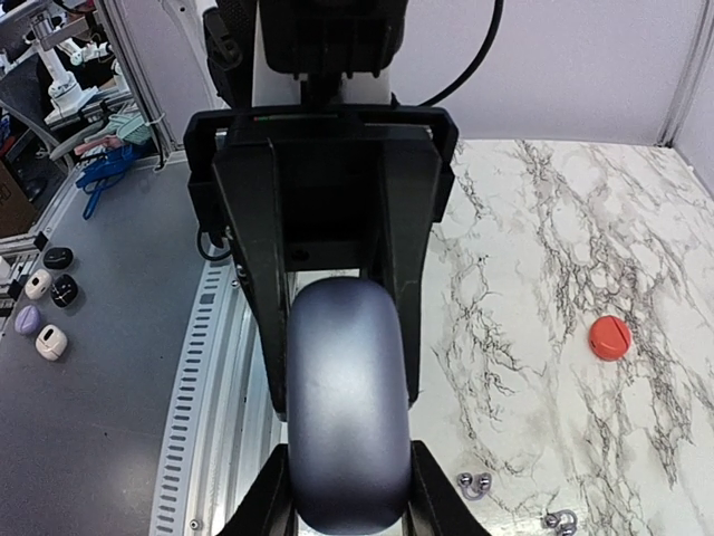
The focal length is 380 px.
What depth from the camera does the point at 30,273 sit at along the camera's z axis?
512 millimetres

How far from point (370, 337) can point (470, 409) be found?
0.29 m

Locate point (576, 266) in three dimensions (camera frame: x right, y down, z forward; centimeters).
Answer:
(27.8, 0.1, 41.2)

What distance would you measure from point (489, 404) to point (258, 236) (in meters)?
0.31

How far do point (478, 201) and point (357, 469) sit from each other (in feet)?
1.56

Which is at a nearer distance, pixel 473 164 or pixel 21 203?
pixel 473 164

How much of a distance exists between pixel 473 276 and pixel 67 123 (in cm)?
123.4

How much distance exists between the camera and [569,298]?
38.7 cm

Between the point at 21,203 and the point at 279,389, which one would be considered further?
the point at 21,203

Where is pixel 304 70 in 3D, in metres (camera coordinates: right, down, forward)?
(-0.012, -0.053, 0.096)

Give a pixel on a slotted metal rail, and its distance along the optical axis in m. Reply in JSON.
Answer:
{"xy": [200, 369], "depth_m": 0.384}

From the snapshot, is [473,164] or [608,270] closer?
[608,270]

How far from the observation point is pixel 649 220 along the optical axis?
442 millimetres

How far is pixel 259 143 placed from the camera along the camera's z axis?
116mm

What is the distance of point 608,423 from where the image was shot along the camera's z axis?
293 millimetres

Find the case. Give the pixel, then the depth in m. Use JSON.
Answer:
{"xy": [347, 392], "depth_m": 0.075}

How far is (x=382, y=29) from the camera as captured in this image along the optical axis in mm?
84

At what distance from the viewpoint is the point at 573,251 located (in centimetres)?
42.5

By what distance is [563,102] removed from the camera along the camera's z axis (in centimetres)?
58.0
